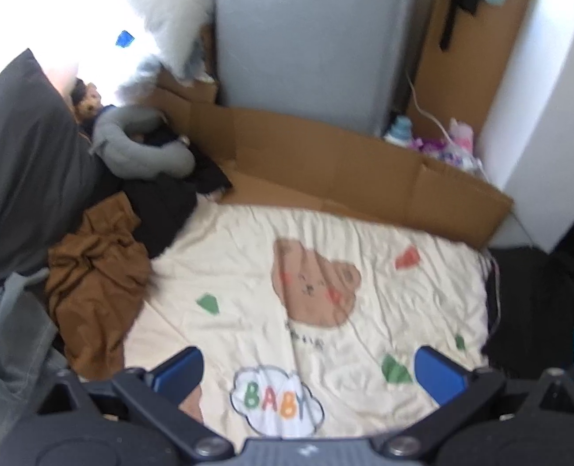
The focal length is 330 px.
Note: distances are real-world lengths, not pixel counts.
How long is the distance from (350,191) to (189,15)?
62.5 centimetres

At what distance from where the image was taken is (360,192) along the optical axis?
0.850 m

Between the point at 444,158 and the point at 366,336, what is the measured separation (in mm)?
466

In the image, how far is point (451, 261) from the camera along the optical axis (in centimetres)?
73.1

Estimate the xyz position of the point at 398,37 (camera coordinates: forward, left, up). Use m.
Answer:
(0.616, -0.234, 0.447)

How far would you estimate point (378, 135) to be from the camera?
31.71 inches

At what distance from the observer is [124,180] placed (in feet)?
2.348

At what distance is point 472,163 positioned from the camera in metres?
0.708

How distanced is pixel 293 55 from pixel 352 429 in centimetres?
79.4

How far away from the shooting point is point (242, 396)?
1.696 feet

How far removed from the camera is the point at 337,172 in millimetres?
845

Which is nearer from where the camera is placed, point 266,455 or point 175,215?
point 266,455

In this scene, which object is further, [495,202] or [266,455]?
[495,202]

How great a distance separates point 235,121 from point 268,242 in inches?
13.96

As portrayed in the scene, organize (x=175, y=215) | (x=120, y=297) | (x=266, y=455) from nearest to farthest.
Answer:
(x=266, y=455) → (x=120, y=297) → (x=175, y=215)

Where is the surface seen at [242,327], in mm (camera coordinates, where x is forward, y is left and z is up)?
(608, 85, -179)

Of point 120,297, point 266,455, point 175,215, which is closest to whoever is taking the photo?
point 266,455

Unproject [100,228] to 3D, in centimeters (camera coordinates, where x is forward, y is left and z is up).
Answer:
(66.8, 42.4, 2.2)

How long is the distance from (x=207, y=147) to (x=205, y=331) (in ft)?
1.843

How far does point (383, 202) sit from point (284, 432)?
60.0 cm

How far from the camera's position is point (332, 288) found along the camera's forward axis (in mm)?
677

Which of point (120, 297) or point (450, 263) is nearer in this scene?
point (120, 297)

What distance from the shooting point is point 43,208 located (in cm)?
58.5
